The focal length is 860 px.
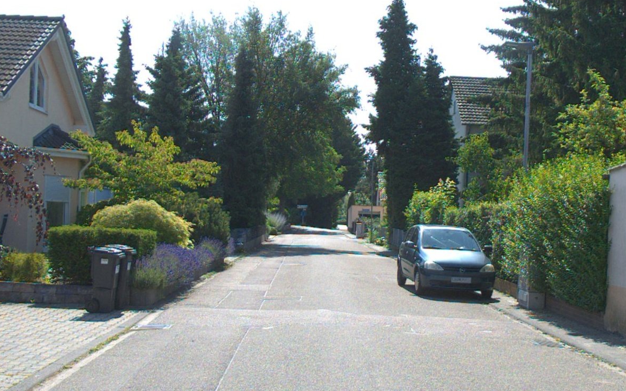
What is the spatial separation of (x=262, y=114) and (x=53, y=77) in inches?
743

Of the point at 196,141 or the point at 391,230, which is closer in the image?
the point at 196,141

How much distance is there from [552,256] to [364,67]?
1271 inches

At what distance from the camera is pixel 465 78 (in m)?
52.0

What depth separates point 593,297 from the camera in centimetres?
1294

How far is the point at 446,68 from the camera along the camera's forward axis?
44722mm

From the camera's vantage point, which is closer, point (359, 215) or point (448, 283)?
point (448, 283)

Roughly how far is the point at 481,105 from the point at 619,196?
1317 inches

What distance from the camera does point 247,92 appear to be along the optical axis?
1581 inches

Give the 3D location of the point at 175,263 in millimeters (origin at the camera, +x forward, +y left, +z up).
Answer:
(15194, 2432, -1144)

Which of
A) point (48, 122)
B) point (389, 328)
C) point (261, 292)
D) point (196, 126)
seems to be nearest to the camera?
point (389, 328)

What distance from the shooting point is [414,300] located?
52.7 feet

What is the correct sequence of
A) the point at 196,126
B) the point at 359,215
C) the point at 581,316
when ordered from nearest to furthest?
the point at 581,316 < the point at 196,126 < the point at 359,215

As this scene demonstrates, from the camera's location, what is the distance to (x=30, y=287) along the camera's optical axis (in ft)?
46.2

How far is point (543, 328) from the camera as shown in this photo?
1278 cm

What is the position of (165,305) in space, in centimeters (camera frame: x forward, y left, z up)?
(1434, 246, -176)

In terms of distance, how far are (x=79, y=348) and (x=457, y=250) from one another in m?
9.97

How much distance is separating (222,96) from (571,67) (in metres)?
19.0

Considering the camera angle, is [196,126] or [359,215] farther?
[359,215]

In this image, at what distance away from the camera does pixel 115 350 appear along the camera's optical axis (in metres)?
9.63

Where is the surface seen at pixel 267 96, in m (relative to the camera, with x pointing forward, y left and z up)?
(41.95, 2.22, 4.59)

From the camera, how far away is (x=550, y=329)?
12.7 meters

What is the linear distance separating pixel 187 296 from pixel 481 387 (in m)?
9.05
